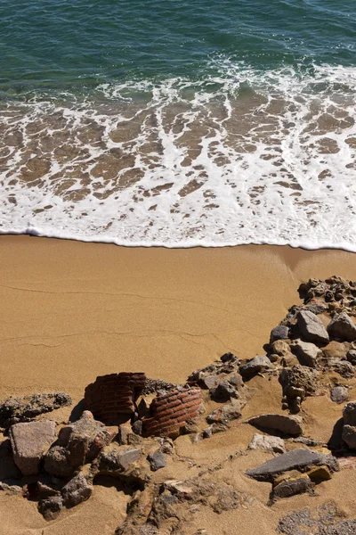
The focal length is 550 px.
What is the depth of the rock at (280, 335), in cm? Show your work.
Edge pixels: (270, 334), (288, 334)
True span ≈ 21.2 cm
Span in the image = 288 − 270 = 18 px
Depth = focal length × true span / span in the image = 550 × 21.2 / 18 = 647.8 cm
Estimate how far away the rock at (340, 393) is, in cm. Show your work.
Edge pixels: (330, 394), (349, 394)
True span ≈ 18.4 cm
Span in the image = 349 − 330 = 19 px
Depth = focal length × true span / span in the image = 550 × 18.4 / 19 = 532.6 cm
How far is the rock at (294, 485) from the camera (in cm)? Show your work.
Edge pixels: (271, 492), (311, 481)
True span ≈ 30.5 cm
Span in the image = √((311 − 271)² + (492 − 481)²) = 41 px
Depth = focal length × true span / span in the image = 550 × 30.5 / 41 = 409.1 cm
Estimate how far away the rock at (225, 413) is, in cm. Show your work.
Edge pixels: (208, 423), (244, 402)
True span ≈ 38.5 cm
Span in the image = √((244 − 208)² + (423 − 402)²) = 42 px
Depth = focal length × true span / span in the image = 550 × 38.5 / 42 = 504.2 cm
